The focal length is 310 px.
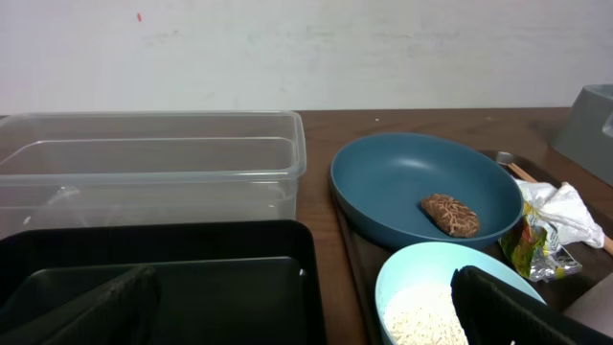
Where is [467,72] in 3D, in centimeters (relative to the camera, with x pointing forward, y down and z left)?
(60.1, -19.6, -30.9)

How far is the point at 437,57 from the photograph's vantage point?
0.580 m

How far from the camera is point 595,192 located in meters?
0.407

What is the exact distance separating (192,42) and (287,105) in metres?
0.196

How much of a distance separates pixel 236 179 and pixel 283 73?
1.195 ft

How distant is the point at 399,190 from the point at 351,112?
0.852 feet

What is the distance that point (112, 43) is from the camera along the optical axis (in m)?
0.512

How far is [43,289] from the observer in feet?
0.852

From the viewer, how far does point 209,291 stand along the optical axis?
26.5 cm

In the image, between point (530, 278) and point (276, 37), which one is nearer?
point (530, 278)

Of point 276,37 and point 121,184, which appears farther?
point 276,37

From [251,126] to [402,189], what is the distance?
20.2 cm

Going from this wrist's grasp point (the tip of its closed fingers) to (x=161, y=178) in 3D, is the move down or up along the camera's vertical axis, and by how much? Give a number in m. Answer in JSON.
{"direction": "up", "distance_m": 0.029}

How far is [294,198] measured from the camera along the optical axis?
0.292m

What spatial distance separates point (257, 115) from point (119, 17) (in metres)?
0.331

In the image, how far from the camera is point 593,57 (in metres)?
0.610

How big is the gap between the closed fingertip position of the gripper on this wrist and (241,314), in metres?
0.181

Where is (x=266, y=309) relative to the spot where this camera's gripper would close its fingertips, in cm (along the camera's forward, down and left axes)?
(15.9, 7.7, 3.4)

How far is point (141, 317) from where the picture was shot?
0.084 m

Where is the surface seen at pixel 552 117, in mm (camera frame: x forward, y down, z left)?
(614, -111, -485)

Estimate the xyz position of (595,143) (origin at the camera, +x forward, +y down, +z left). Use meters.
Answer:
(0.442, -0.043, -0.411)

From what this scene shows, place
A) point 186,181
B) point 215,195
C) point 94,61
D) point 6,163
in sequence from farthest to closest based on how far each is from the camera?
point 94,61 → point 6,163 → point 215,195 → point 186,181

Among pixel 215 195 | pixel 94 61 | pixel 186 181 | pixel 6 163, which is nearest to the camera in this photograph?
pixel 186 181

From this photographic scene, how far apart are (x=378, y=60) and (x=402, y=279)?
43.6cm

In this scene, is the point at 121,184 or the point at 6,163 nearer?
the point at 121,184

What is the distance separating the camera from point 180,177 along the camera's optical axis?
24.8cm

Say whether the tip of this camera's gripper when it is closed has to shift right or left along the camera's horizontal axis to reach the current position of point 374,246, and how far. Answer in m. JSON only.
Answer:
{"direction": "right", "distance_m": 0.067}
